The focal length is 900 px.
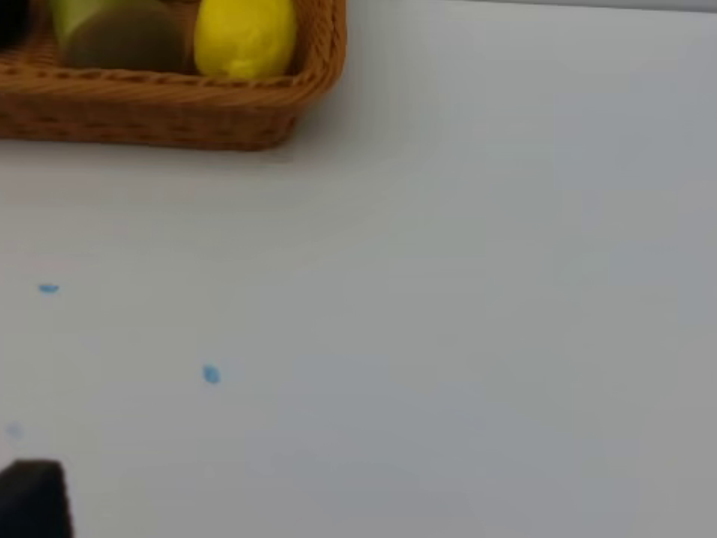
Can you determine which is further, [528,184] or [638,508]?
[528,184]

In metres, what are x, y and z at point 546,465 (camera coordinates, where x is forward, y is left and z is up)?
(0.419, -0.087, -0.091)

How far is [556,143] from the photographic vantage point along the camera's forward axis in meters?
0.573

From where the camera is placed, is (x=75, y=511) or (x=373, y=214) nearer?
(x=75, y=511)

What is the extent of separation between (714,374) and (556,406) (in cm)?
8.7

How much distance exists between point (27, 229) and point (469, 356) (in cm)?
24.9

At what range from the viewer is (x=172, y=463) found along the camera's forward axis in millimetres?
411

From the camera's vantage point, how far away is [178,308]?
470 millimetres

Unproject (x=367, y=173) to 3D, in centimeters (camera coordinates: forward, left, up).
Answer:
(54.6, -0.5, 5.8)

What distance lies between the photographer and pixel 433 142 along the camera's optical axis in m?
0.568

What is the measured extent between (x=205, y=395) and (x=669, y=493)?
0.220 m

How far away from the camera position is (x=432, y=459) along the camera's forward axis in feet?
1.373

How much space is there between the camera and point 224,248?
499 millimetres

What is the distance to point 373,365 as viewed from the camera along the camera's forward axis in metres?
0.452

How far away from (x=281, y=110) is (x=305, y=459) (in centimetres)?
19.4

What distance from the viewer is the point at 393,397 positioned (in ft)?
1.444

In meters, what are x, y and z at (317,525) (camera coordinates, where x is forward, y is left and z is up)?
(0.394, 0.017, -0.111)

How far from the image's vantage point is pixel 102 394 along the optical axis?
0.434m

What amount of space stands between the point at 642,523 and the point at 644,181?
0.231 metres

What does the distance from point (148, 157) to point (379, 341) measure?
0.190 meters

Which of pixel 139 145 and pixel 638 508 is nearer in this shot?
pixel 638 508
